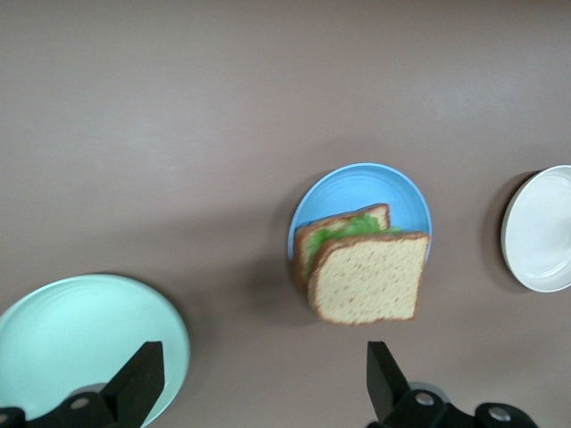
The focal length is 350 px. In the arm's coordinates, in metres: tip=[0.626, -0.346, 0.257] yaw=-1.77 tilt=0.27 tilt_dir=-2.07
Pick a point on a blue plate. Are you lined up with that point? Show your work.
Blue plate: pixel (355, 186)
Where the gripper would land: (223, 234)
Gap right in the image ~ 0.172 m
Gap up in the image ~ 0.051 m
Image right, in the arm's axes = (cos(yaw), sin(yaw)) = (cos(-1.77), sin(-1.77)) = (-0.198, -0.980)
Image up, in the arm's axes = (-sin(yaw), cos(yaw)) = (0.980, -0.198)
Move = gap right * image right + gap up * image up = 0.172 * (-0.198, -0.980) + 0.051 * (0.980, -0.198) = (0.016, -0.179) m
Target = tip + move = (0.626, -0.346) + (0.016, -0.179) = (0.642, -0.525) m
Distance to move = sqrt(0.016**2 + (-0.179)**2) = 0.180 m
Lined up (within 0.02 m)? 0.180 >= 0.02, so no
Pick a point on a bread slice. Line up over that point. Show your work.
Bread slice: pixel (366, 276)
Where the gripper would land: (223, 234)
Gap right in the image ~ 0.152 m
Gap up in the image ~ -0.046 m
Image right, in the arm's axes = (cos(yaw), sin(yaw)) = (cos(-1.77), sin(-1.77)) = (-0.198, -0.980)
Image up, in the arm's axes = (-sin(yaw), cos(yaw)) = (0.980, -0.198)
Move = gap right * image right + gap up * image up = 0.152 * (-0.198, -0.980) + (-0.046) * (0.980, -0.198) = (-0.075, -0.140) m
Target = tip + move = (0.626, -0.346) + (-0.075, -0.140) = (0.551, -0.486) m
Distance to move = sqrt((-0.075)**2 + (-0.140)**2) = 0.159 m
Lined up before the move (within 0.02 m)? 0.159 >= 0.02, so no
